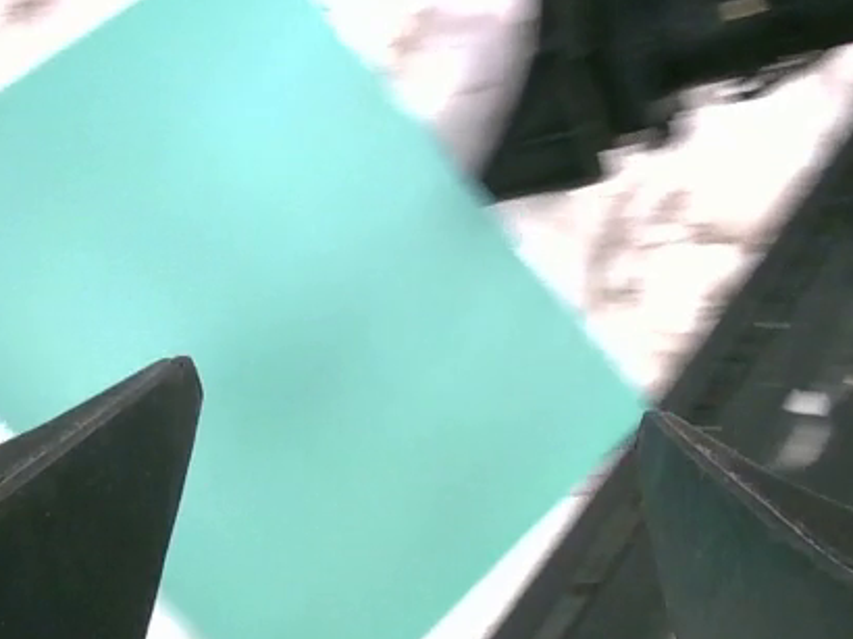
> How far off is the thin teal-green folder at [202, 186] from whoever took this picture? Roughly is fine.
~40 cm
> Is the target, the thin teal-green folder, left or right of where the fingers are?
left
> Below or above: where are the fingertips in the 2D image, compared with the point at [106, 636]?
above
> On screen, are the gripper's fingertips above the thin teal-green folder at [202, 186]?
no
